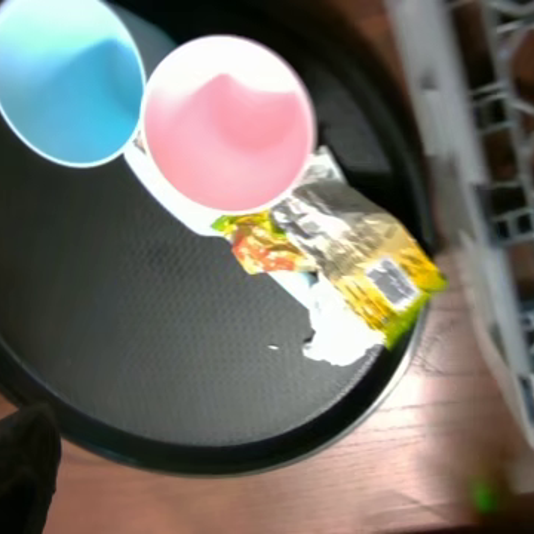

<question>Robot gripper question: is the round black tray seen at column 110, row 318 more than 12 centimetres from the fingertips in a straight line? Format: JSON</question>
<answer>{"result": true}</answer>
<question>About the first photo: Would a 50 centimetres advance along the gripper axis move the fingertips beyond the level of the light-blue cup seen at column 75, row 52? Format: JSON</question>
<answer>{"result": true}</answer>
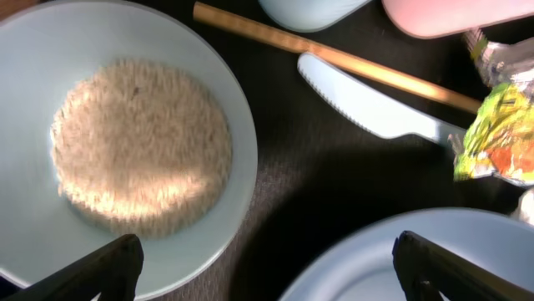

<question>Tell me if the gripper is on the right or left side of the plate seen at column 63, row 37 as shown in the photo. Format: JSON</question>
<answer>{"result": "right"}</answer>
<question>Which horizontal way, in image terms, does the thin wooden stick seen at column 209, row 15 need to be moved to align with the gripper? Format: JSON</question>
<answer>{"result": "right"}</answer>
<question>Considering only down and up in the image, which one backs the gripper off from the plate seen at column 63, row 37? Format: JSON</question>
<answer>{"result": "down"}</answer>
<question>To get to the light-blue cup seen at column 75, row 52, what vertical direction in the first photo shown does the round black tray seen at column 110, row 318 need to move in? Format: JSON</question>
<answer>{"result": "up"}</answer>
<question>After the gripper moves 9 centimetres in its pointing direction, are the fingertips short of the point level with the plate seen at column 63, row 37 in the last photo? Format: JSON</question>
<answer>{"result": false}</answer>
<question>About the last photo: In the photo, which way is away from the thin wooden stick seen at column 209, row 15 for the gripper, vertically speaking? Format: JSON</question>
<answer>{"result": "down"}</answer>
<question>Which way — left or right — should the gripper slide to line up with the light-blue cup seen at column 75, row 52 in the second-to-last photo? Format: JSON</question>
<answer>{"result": "left"}</answer>
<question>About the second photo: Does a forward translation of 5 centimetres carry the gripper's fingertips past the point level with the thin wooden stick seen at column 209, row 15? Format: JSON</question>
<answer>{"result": false}</answer>
